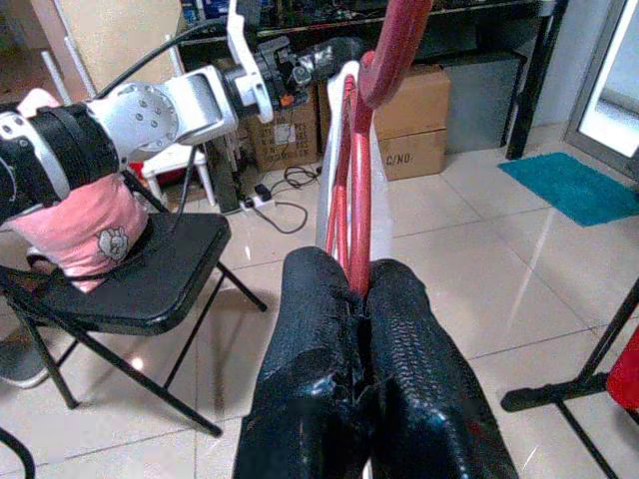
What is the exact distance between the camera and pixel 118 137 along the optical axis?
32.0cm

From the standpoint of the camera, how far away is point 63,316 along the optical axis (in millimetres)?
827

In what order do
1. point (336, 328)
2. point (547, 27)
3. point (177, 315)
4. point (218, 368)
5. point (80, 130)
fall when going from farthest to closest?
1. point (547, 27)
2. point (218, 368)
3. point (177, 315)
4. point (80, 130)
5. point (336, 328)

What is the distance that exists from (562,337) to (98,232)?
1.19 meters

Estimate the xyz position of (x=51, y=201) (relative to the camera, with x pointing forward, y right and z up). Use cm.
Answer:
(30.7, -20.6, 2.7)

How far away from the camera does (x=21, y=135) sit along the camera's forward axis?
28.0cm

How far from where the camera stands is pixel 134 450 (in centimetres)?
96.9

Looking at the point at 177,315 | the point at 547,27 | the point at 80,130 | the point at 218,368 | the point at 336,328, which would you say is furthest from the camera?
the point at 547,27

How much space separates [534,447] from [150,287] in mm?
912

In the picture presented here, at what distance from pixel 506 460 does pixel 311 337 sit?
34 mm

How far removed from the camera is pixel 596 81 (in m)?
1.77

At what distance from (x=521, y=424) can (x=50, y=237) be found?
43.27 inches

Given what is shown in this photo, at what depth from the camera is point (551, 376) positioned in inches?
39.65

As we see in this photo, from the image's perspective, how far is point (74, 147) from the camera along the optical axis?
0.30 metres

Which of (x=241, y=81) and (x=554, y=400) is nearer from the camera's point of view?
(x=241, y=81)

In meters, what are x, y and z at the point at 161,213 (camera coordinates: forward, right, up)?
(1.071, -0.424, 0.061)

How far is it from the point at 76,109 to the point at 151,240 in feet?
2.35

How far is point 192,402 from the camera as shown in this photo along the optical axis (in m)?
1.06

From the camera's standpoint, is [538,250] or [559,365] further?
[538,250]

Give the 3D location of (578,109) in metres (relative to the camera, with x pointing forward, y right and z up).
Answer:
(1.840, 1.184, 0.582)

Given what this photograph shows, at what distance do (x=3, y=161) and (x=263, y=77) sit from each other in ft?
0.67

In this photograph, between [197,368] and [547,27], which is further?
[547,27]

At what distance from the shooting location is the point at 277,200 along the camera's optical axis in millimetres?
1796
